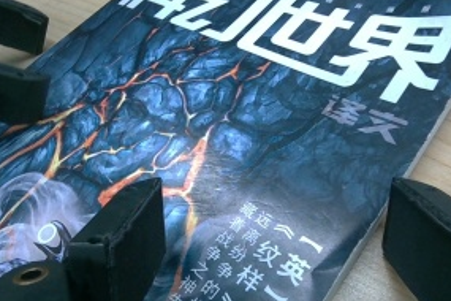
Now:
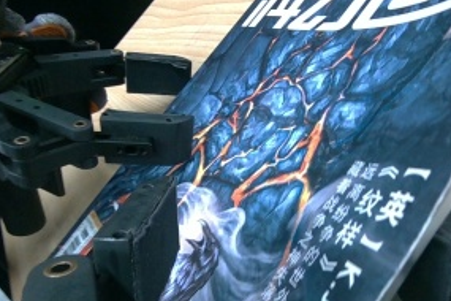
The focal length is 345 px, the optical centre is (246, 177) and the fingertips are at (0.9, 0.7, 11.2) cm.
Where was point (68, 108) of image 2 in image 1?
out of view
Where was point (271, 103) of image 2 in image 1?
[147, 99]
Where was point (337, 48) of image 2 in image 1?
[221, 61]
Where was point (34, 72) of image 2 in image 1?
out of view
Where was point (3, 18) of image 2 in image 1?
out of view
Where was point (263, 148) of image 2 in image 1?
[137, 149]
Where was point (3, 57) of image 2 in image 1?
out of view
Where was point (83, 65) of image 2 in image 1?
out of view
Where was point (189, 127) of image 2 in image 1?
[43, 90]
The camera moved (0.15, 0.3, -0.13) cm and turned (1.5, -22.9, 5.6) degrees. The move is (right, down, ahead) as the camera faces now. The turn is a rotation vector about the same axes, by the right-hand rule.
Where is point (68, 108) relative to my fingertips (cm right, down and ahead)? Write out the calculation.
Match in image 1: out of view, so can't triangulate
Estimated depth ≈ 21.1 cm
Right of the camera = (x − centre x) × depth ÷ focal length = (68 − 246) × 21.1 ÷ 345 = -10.9 cm
Down from the camera = (y − centre y) × depth ÷ focal length = (108 − 177) × 21.1 ÷ 345 = -4.2 cm
Offset = (right, down, depth) − fingertips = (-10.9, -4.2, 21.1) − (0.9, 0.7, 11.2) = (-11.8, -4.9, 9.9) cm
Would closing now pinch that exact spot? no
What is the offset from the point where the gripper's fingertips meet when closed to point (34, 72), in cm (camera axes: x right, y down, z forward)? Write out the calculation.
Match in image 1: out of view, so can't triangulate
Estimated depth ≈ 18.3 cm
Right of the camera ≈ -11.4 cm
Down from the camera ≈ -5.6 cm
Offset = (right, down, depth) − fingertips = (-11.4, -5.6, 18.3) − (0.9, 0.7, 11.2) = (-12.3, -6.3, 7.1) cm
Would closing now pinch that exact spot? no
